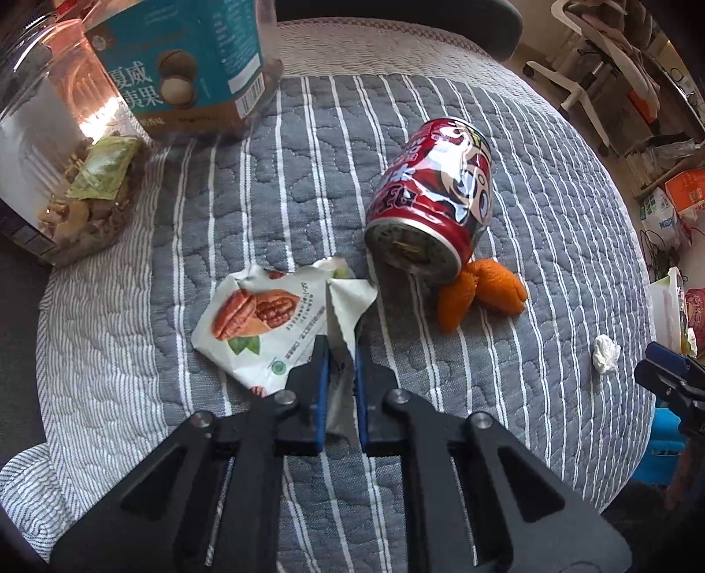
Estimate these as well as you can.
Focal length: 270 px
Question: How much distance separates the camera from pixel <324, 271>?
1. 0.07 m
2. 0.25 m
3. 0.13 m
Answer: 3

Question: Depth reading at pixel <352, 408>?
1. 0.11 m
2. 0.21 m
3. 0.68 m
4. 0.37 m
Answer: 1

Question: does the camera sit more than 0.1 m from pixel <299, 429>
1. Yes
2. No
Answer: 2

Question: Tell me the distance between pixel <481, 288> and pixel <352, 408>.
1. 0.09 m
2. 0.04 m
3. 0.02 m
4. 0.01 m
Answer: 1

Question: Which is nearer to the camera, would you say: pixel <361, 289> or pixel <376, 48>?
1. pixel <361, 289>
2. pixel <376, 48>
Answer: 1

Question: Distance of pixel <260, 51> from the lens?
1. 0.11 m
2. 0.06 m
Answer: 1

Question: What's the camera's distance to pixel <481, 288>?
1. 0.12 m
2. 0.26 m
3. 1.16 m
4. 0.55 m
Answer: 1

